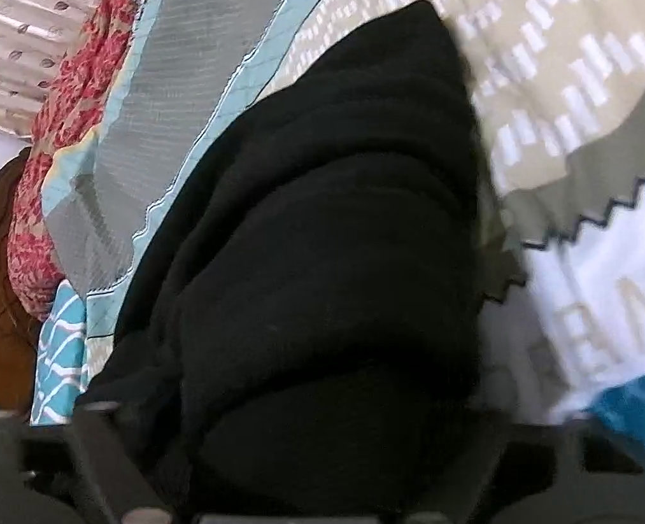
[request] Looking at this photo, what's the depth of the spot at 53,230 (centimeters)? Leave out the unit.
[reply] 89.1
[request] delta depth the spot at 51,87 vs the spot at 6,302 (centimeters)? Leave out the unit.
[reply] 18.2
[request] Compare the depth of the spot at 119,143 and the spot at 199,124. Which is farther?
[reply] spot at 119,143
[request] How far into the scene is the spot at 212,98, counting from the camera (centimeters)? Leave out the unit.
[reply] 52.0
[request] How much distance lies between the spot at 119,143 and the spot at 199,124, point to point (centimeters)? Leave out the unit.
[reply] 29.1
